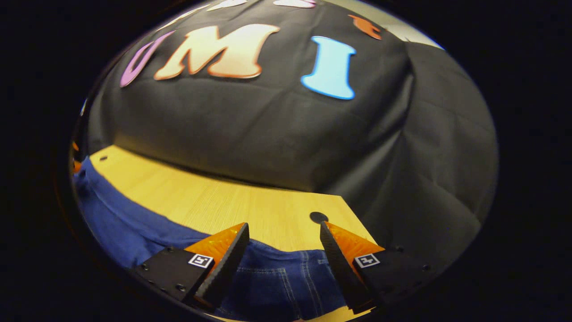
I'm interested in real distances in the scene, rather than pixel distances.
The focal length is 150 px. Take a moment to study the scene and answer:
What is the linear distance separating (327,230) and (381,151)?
1.743 ft

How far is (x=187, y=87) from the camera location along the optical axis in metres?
0.264

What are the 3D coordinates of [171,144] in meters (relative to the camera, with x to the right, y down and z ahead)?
(-0.356, -0.069, 0.333)

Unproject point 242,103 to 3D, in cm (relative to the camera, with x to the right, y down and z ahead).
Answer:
(-11.3, -17.7, 32.2)

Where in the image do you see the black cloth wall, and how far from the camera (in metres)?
[268, 129], 0.363 metres

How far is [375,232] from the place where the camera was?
0.550m

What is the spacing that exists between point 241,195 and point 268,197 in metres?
0.082

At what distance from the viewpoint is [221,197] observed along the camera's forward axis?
0.332 metres

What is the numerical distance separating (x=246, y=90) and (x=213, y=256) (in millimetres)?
375

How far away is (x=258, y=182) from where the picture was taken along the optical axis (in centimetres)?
44.5

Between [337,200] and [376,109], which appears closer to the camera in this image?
[376,109]

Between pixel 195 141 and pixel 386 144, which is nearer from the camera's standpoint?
pixel 195 141

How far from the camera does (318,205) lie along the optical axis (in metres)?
0.441

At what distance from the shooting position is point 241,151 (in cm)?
37.8

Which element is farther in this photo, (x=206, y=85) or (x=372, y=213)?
(x=372, y=213)

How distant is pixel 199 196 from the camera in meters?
0.303

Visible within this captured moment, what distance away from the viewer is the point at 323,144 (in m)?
0.408

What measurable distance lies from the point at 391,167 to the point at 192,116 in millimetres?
789

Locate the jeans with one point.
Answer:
(116,214)
